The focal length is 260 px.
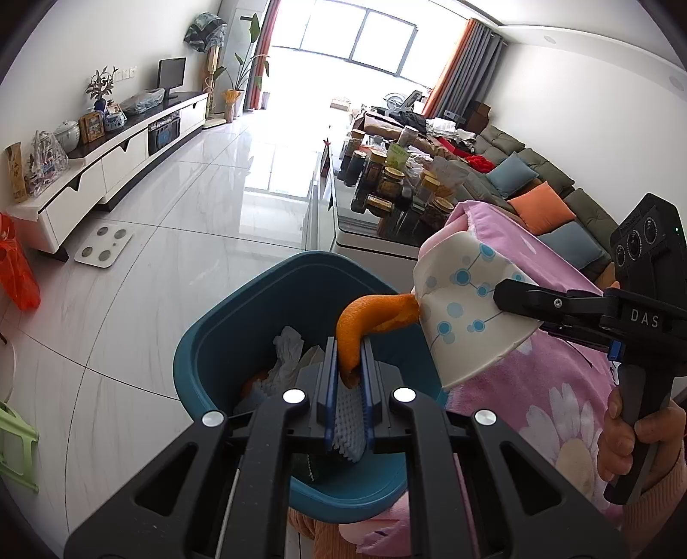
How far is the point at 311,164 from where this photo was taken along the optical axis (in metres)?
2.065

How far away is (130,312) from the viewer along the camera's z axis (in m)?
0.741

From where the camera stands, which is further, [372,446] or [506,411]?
[506,411]

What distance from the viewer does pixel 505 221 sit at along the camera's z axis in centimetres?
38.6

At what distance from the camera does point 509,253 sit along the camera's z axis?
0.271m

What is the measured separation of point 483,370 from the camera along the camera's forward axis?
12.6 cm

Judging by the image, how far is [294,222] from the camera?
1444 mm

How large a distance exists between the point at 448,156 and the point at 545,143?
1.127 m

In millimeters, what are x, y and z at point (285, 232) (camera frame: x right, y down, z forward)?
(-326, -230, 1354)

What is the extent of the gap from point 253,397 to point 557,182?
2.417m

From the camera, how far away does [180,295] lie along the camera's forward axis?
2.901 feet

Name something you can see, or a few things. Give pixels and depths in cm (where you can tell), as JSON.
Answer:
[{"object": "low table", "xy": [369, 232], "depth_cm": 84.4}, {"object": "paper cup", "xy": [464, 310], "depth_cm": 14.4}, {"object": "teal bin", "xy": [223, 344], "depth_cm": 18.2}, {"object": "pale tiled floor", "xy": [193, 207], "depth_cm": 127.7}, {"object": "white media cabinet", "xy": [107, 172]}]

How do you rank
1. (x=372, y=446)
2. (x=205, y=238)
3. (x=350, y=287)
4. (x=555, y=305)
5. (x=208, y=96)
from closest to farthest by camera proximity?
(x=372, y=446) → (x=555, y=305) → (x=350, y=287) → (x=205, y=238) → (x=208, y=96)

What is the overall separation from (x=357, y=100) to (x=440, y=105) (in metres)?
1.699

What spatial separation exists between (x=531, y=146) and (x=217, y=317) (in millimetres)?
3097

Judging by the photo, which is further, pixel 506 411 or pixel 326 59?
pixel 326 59

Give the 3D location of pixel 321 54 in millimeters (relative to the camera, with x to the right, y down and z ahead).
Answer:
(-452, -3806, 3332)

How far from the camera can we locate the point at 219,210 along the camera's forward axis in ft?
4.327
